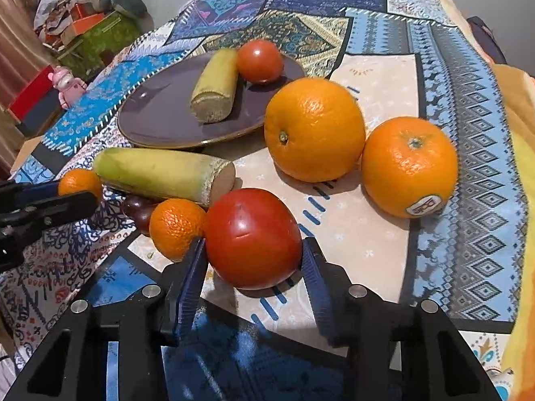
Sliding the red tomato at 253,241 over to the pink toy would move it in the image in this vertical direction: up.
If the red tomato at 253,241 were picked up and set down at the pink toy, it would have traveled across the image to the left.
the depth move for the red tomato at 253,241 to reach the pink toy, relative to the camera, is farther
